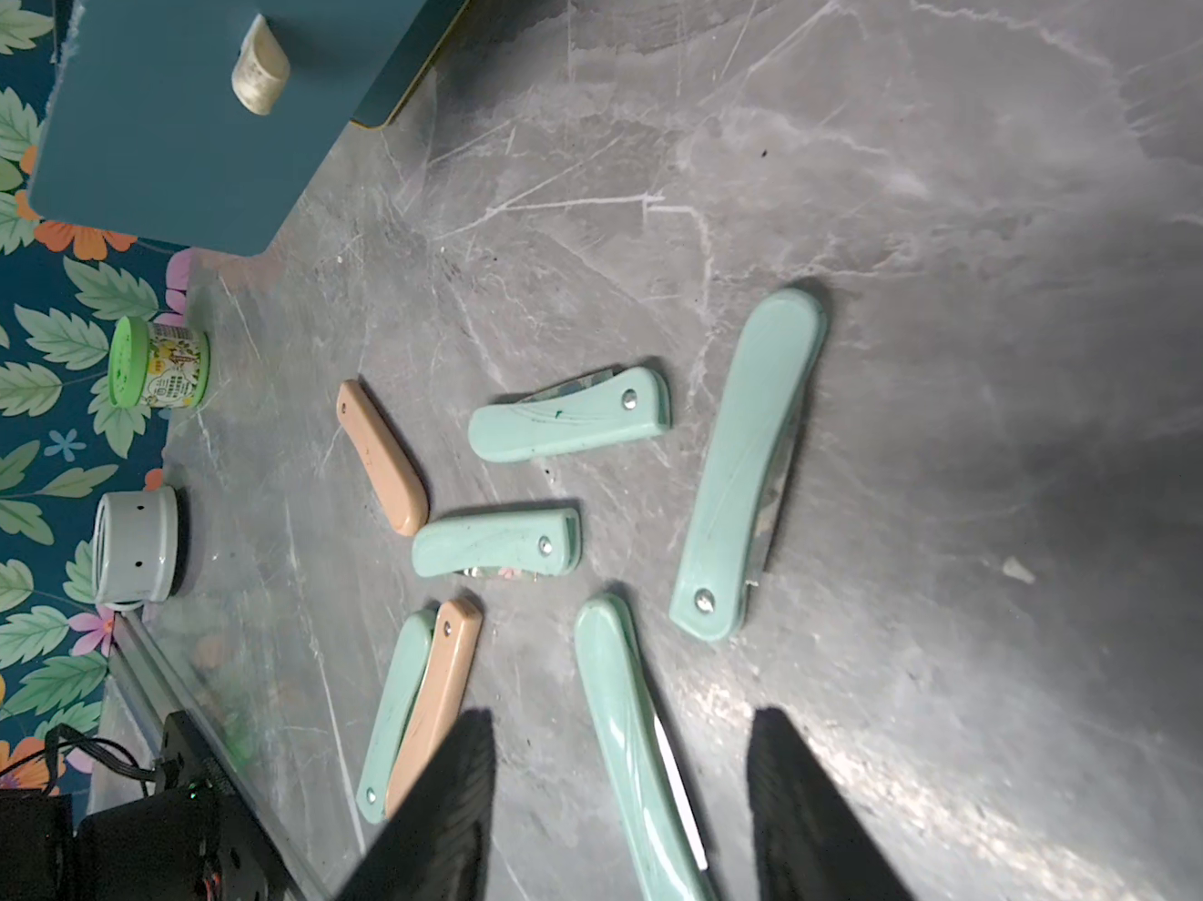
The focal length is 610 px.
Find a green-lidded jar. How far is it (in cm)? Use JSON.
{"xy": [158, 356], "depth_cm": 47.5}
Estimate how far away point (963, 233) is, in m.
0.149
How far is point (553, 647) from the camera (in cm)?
22.5
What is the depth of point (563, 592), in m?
0.224
